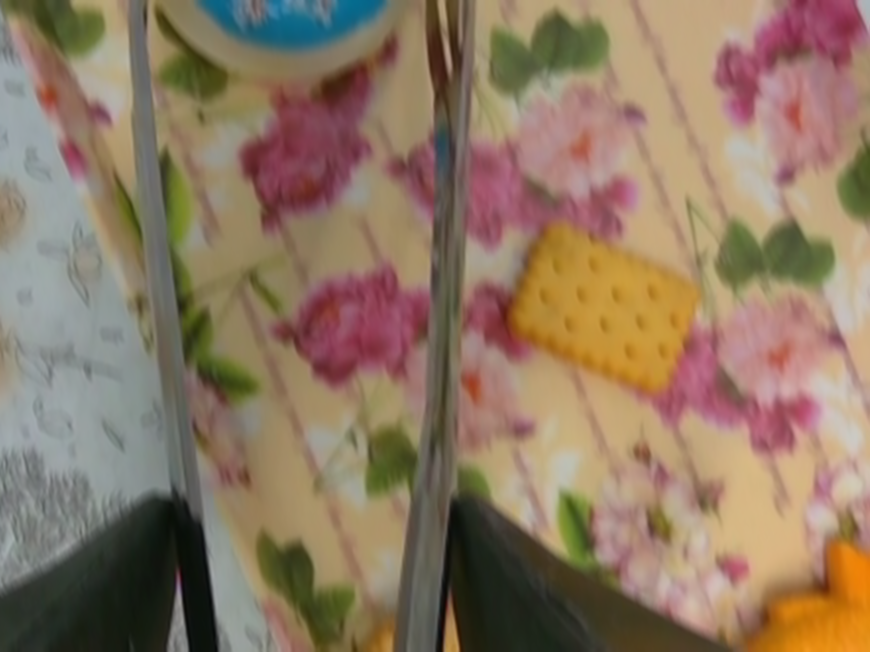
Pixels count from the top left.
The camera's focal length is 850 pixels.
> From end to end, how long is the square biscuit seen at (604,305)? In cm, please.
4.7 cm
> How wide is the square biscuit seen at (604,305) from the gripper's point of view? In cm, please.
3.3 cm
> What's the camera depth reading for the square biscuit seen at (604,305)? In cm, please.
22.4 cm
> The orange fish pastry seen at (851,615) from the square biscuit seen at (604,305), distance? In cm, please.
10.5 cm
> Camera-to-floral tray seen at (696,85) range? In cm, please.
23.8 cm
